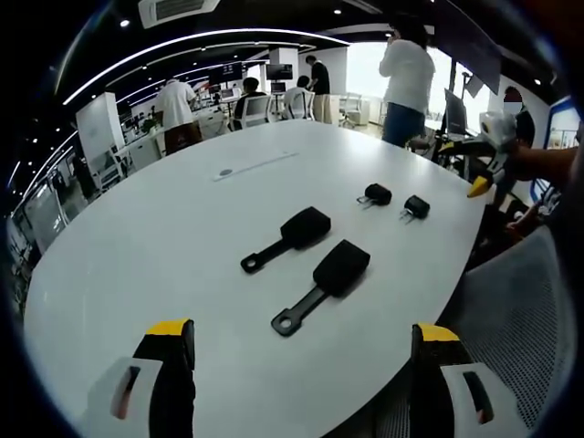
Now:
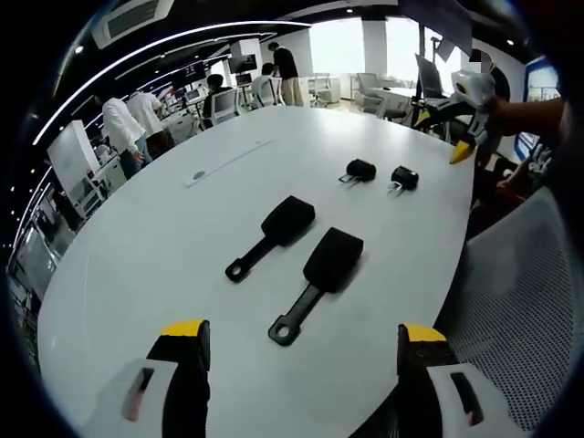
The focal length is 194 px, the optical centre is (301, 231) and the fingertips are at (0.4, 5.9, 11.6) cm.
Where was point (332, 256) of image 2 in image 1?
[341, 264]
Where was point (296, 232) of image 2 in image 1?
[311, 239]
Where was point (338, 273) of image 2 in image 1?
[343, 280]
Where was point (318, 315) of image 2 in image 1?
[320, 314]
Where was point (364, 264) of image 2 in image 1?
[369, 276]
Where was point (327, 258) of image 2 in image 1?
[335, 266]
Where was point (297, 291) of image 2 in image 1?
[304, 290]
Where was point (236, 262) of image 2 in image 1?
[252, 256]
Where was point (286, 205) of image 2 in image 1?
[305, 214]
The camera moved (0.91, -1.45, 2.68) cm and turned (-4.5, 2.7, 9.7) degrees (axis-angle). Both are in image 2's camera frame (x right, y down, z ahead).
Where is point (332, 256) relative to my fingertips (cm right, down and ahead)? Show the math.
Same point in image 1: (341, 264)
Lens distortion: small
Without the rotation = (341, 264) rotated by (4.5, -2.7, -9.7) degrees = (335, 242)
Disparity in y = 242 - 256 = -14 px
Pixels from centre = 242 - 231 = 11 px
Depth = (focal length · move down - pixels from centre · move ahead) / disparity = (194 · (-1.45) - 11 · 2.68) / (-14) = (-281.3 - 29.48) / (-14) = -310.78 / (-14) = 22.2 cm
Right of the camera = (x - centre x) · depth / focal length = (332 - 301) · 22.2 / 194 = 3.5 cm
Down from the camera = (y - centre y) · depth / focal length = (256 - 231) · 22.2 / 194 = 2.9 cm
From the fingertips = (right, down, depth) - fingertips = (3.5, 2.9, 22.2) - (0.4, 5.9, 11.6) = (3.1, -3.0, 10.6) cm
If I closed now, would that point be between the fingertips? no
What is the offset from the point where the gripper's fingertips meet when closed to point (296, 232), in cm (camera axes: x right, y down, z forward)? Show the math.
Same point in image 1: (311, 239)
Lens distortion: small
Without the rotation = (311, 239) rotated by (4.5, -2.7, -9.7) degrees = (302, 223)
Disparity in y = 223 - 232 = -9 px, too small to triangulate
Depth ≈ 27.7 cm
Right of the camera = (x - centre x) · depth / focal length = (296 - 301) · 27.7 / 194 = -0.7 cm
Down from the camera = (y - centre y) · depth / focal length = (232 - 231) · 27.7 / 194 = 0.1 cm
From the fingertips = (right, down, depth) - fingertips = (-0.7, 0.1, 27.7) - (0.4, 5.9, 11.6) = (-1.1, -5.8, 16.1) cm
If I closed now, would that point be between the fingertips? no
